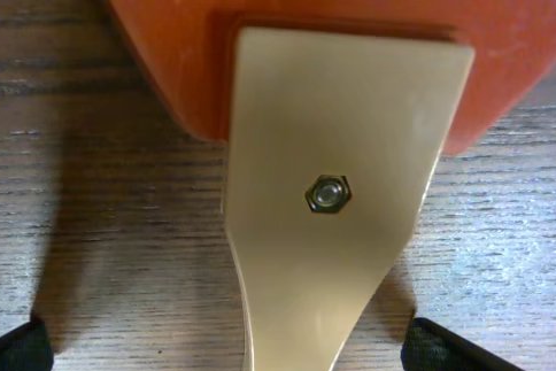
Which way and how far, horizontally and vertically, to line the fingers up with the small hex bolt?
1.7 centimetres to the right, 4.7 centimetres up
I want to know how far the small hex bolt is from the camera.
roughly 6.1 centimetres
